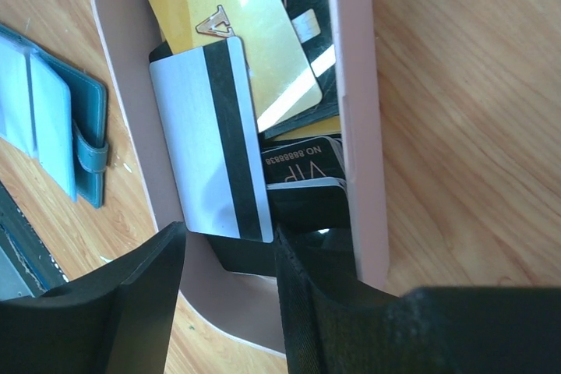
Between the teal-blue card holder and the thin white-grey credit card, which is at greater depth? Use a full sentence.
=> In this photo, of the teal-blue card holder and the thin white-grey credit card, the more distant one is the teal-blue card holder.
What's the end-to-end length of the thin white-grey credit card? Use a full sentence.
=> Measured along its longest side, the thin white-grey credit card is about 8.4 cm.
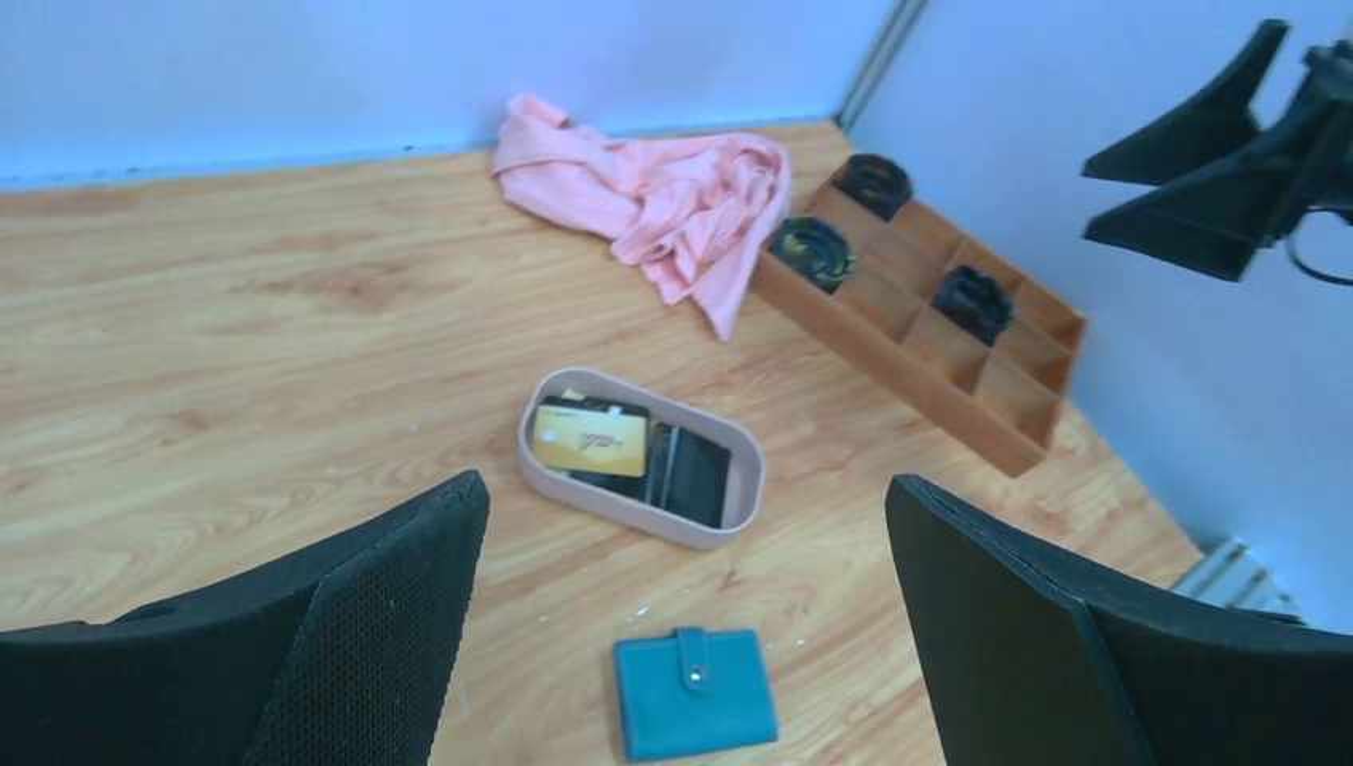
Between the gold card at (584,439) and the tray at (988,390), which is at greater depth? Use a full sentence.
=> In this photo, of the gold card at (584,439) and the tray at (988,390), the more distant one is the tray.
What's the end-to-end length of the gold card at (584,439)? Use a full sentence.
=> Measured along its longest side, the gold card at (584,439) is about 8.7 cm.
